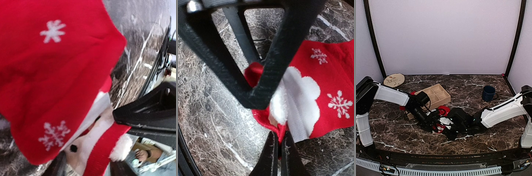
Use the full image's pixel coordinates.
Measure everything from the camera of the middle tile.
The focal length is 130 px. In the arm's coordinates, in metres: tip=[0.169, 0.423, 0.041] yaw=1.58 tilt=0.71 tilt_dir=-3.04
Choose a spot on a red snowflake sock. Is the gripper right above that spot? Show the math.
Red snowflake sock: pixel (340, 84)
Where the gripper would land: (282, 124)
Gap right in the picture: about 0.051 m
Gap up in the picture: about 0.036 m
Picture right, in the arm's axes = (cos(yaw), sin(yaw)) = (cos(1.58), sin(1.58)) = (-0.009, 1.000)
Picture up, in the arm's axes = (-sin(yaw), cos(yaw)) = (-1.000, -0.009)
Move = gap right * picture right + gap up * picture up = 0.051 * (-0.009, 1.000) + 0.036 * (-1.000, -0.009) = (-0.036, 0.051) m
Goal = tip + move = (0.169, 0.423) + (-0.036, 0.051) = (0.133, 0.474) m
Distance to move = sqrt((-0.036)^2 + 0.051^2) = 0.062 m
Lined up (within 0.02 m)? 0.062 >= 0.02, so no
